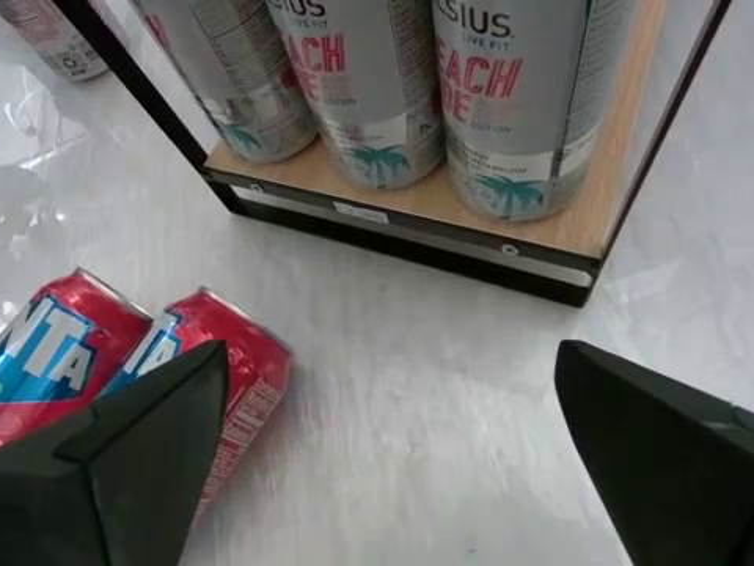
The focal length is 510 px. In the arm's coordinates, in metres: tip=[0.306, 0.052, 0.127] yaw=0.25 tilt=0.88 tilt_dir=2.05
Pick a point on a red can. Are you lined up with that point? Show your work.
Red can: at (49, 363)
Where the gripper would land if lowered straight down: (458, 459)
Offset right in the picture ≈ -0.161 m
Offset up in the picture ≈ 0.033 m
Picture right, in the arm's axes = (cos(yaw), sin(yaw)) = (cos(0.25), sin(0.25)) = (0.969, 0.247)
Picture up, in the arm's axes = (-sin(yaw), cos(yaw)) = (-0.247, 0.969)
Move = offset right × picture right + offset up × picture up = -0.161 × (0.969, 0.247) + 0.033 × (-0.247, 0.969) = (-0.164, -0.008) m
Target = tip + move = (0.306, 0.052) + (-0.164, -0.008) = (0.142, 0.044) m
Length of the move = √((-0.164)² + (-0.008)²) = 0.164 m
Lined up (within 0.02 m)? 0.164 ≥ 0.02, so no
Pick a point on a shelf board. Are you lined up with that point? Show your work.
Shelf board: at (574, 233)
Where the gripper would land if lowered straight down: (458, 459)
Offset right in the picture ≈ 0.058 m
Offset up in the picture ≈ 0.077 m
Picture right, in the arm's axes = (cos(yaw), sin(yaw)) = (cos(0.25), sin(0.25)) = (0.969, 0.247)
Picture up, in the arm's axes = (-sin(yaw), cos(yaw)) = (-0.247, 0.969)
Move = offset right × picture right + offset up × picture up = 0.058 × (0.969, 0.247) + 0.077 × (-0.247, 0.969) = (0.037, 0.089) m
Target = tip + move = (0.306, 0.052) + (0.037, 0.089) = (0.343, 0.141) m
Length of the move = √(0.037² + 0.089²) = 0.096 m
Lined up (within 0.02 m)? 0.096 ≥ 0.02, so no
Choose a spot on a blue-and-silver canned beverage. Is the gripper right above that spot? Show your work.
Blue-and-silver canned beverage: at (531, 52)
Where the gripper would land if lowered straight down: (458, 459)
Offset right in the picture ≈ 0.039 m
Offset up in the picture ≈ 0.081 m
Picture right, in the arm's axes = (cos(yaw), sin(yaw)) = (cos(0.25), sin(0.25)) = (0.969, 0.247)
Picture up, in the arm's axes = (-sin(yaw), cos(yaw)) = (-0.247, 0.969)
Move = offset right × picture right + offset up × picture up = 0.039 × (0.969, 0.247) + 0.081 × (-0.247, 0.969) = (0.018, 0.088) m
Target = tip + move = (0.306, 0.052) + (0.018, 0.088) = (0.324, 0.140) m
Length of the move = √(0.018² + 0.088²) = 0.090 m
Lined up (within 0.02 m)? 0.090 ≥ 0.02, so no
